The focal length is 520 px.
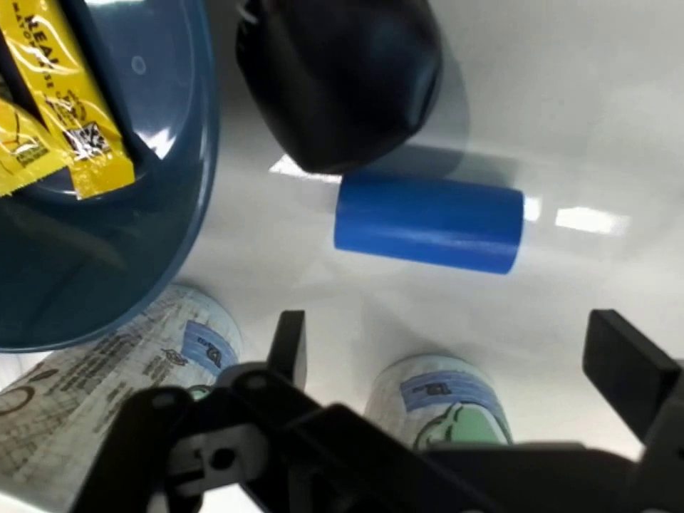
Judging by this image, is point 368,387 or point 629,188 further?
point 368,387

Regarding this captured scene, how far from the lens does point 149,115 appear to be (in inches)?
7.39

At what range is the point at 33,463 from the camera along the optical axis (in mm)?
134

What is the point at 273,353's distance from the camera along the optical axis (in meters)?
0.131

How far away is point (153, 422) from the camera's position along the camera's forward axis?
0.101 metres

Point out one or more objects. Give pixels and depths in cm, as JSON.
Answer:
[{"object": "blue cylinder block", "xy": [429, 222], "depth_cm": 16.6}]

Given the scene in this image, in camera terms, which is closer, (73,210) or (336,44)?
(336,44)

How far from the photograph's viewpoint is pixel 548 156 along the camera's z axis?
0.579 feet

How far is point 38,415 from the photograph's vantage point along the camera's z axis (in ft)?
0.485

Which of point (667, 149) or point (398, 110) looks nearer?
point (398, 110)

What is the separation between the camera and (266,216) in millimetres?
207

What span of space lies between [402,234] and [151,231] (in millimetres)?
88

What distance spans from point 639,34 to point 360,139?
3.74 inches

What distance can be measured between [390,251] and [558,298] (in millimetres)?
76

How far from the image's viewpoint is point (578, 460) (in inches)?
3.58

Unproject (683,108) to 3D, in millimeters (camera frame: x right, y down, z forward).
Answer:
(107, -46, 162)

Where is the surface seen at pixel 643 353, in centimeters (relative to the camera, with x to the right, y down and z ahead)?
(7.4, 2.4, 12.8)

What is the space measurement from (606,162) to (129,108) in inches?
6.54
